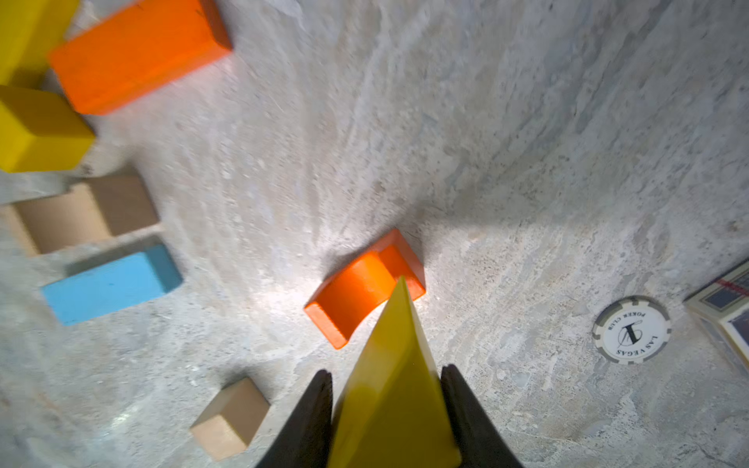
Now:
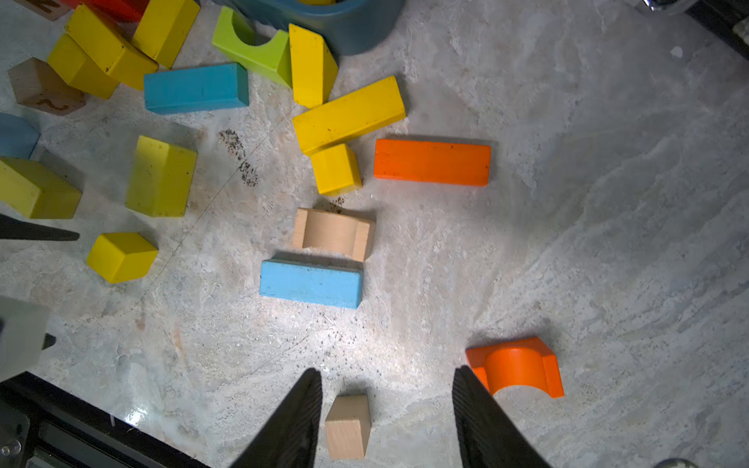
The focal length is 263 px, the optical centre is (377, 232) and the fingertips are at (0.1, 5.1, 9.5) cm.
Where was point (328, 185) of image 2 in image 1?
[7, 162]
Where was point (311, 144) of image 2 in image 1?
out of view
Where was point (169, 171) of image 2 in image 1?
out of view
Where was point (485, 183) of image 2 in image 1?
[230, 44]
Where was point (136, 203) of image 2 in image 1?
out of view
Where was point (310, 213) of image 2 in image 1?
[22, 207]
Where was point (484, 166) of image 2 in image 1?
[197, 14]
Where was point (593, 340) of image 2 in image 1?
[468, 199]
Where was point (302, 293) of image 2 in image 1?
[102, 303]
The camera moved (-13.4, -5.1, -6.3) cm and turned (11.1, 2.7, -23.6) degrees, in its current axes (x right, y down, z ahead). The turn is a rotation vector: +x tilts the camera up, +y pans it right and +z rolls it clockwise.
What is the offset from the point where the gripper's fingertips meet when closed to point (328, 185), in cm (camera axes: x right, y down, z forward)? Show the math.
Match in image 1: (7, 162)
Lens distortion: small
Corrected for the turn = (7, 162) rotated by (-11.1, -2.7, 23.6) degrees = (51, 71)
Parallax in x = 51 − 328 = -277 px
Pixels from centre = 51 − 377 = -326 px
Depth = (focal length × move right − pixels from centre × move ahead) / parallax = (263 × (-13.4) − (-326) × (-6.3)) / (-277) = (-3524.2 − 2053.8) / (-277) = -5578 / (-277) = 20.1 cm
Right of the camera ≈ -3.8 cm
Down from the camera ≈ -3.3 cm
From the fingertips = (right, down, depth) − fingertips = (-3.8, -3.3, 20.1) − (0.1, 5.1, 9.5) = (-3.9, -8.4, 10.6) cm
Between the fingers? no
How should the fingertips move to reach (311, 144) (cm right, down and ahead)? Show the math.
Match in image 1: out of view, so can't triangulate
Estimated depth ≈ 21.7 cm
Right of the camera ≈ -5.5 cm
Down from the camera ≈ -6.7 cm
From the fingertips = (right, down, depth) − fingertips = (-5.5, -6.7, 21.7) − (0.1, 5.1, 9.5) = (-5.6, -11.8, 12.2) cm
Between the fingers? no
